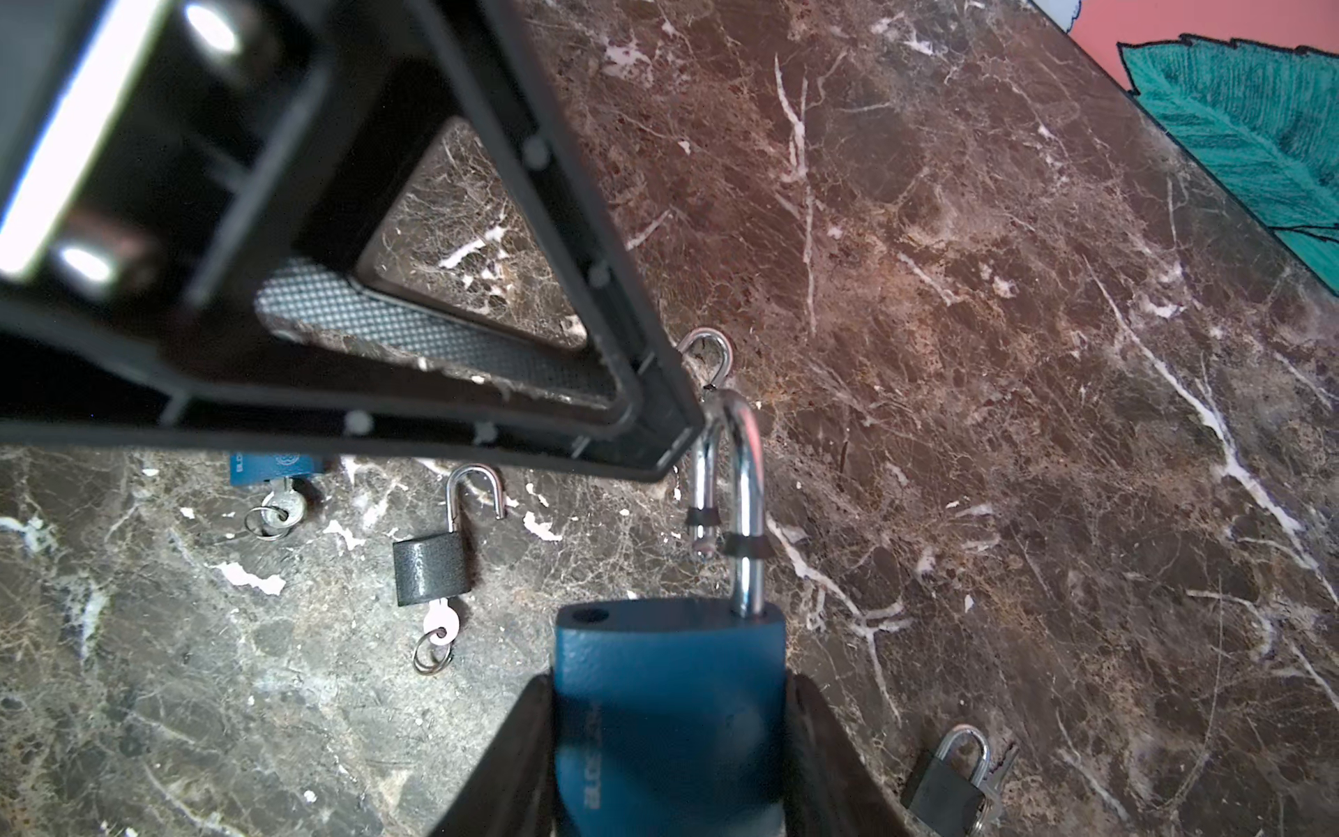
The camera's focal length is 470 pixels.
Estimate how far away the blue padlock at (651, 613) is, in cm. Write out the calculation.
Actual size ≈ 4.3 cm
Edges: (559, 613), (782, 613)
Size in pixels = 782 − 559 = 223 px
Depth = focal length × actual size / size in pixels = 470 × 4.3 / 223 = 9.1 cm
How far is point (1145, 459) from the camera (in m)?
0.28
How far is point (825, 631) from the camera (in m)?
0.24
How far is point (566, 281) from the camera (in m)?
0.06
